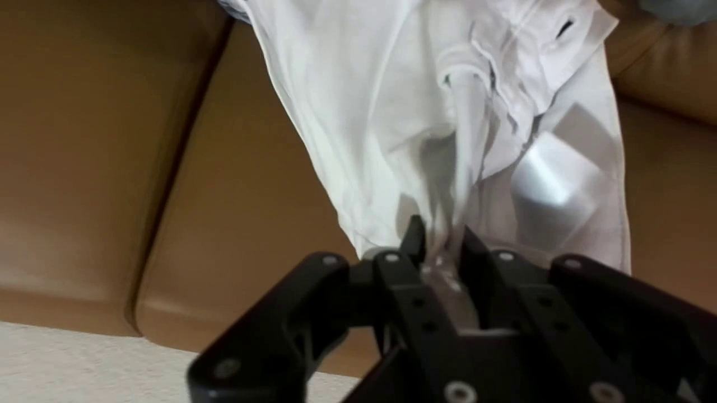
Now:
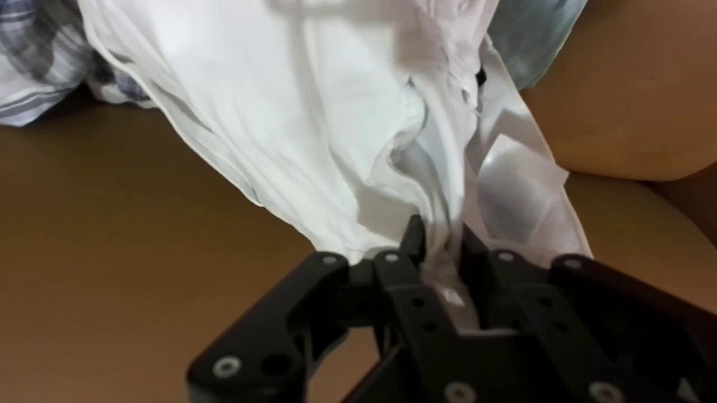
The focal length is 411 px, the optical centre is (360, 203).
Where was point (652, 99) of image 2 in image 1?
out of view
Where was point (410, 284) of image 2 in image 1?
on the gripper
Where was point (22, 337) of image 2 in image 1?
[259, 172]
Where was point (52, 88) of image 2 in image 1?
out of view
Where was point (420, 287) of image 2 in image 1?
on the gripper
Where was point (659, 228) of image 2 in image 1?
out of view
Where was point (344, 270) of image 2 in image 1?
on the gripper
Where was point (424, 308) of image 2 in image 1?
on the gripper
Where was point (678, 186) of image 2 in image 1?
out of view
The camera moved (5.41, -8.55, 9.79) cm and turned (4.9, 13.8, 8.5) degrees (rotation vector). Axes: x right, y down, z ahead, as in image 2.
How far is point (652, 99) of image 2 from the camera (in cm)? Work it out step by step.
Match in image 1: out of view, so can't triangulate
Depth: about 58.8 cm
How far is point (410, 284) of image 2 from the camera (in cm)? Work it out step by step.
Match in image 1: it moves with the camera, so can't triangulate
Depth: about 11.1 cm
